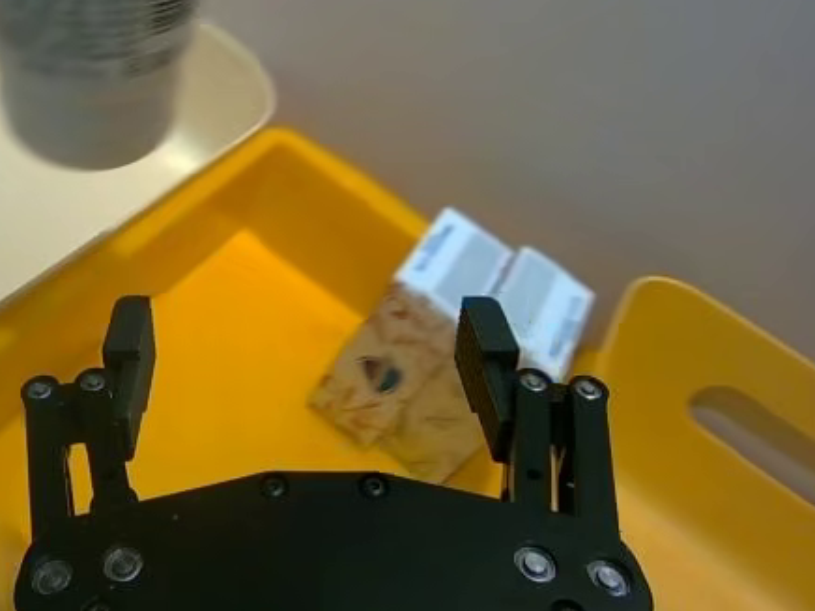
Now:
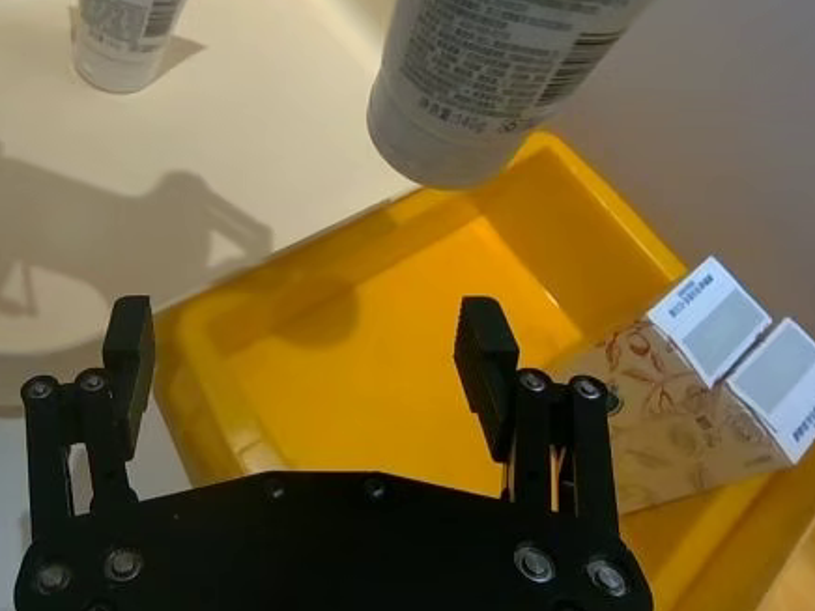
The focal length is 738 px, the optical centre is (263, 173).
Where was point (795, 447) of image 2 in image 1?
[554, 364]
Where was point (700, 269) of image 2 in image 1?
[438, 222]
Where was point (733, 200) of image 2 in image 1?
[457, 152]
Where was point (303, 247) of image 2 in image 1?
[21, 298]
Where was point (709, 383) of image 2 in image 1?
hidden
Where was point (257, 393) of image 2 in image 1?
[20, 481]
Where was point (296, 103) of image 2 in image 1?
[22, 157]
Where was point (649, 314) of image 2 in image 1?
[398, 275]
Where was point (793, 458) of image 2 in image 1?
[555, 376]
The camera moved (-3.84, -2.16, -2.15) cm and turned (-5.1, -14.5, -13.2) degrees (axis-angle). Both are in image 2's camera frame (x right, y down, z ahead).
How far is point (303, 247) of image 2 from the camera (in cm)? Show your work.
Match in image 1: (21, 298)
Lens distortion: small
Corrected for the turn = (21, 298) rotated by (5.1, 14.5, 13.2) degrees = (202, 193)
Shift in x = 202 - 303 = -101 px
Pixels from centre = 202 - 263 = -61 px
Depth = (focal length · move right - pixels from centre · move ahead) / shift = (738 · (-3.84) - (-61) · (-2.15)) / (-101) = (-2833.92 - 131.15) / (-101) = -2965.07 / (-101) = 29.4 cm
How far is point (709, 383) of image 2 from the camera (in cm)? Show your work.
Match in image 1: hidden, so can't triangulate
Depth by eye ≈ 27.7 cm
